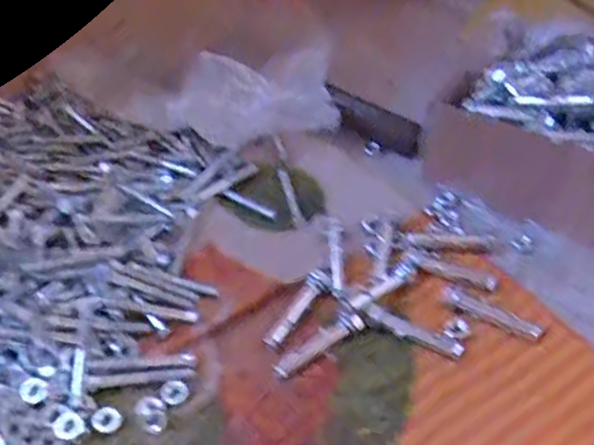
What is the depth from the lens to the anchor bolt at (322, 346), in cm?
34.2
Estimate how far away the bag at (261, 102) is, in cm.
43.8
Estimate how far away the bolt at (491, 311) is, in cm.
35.0
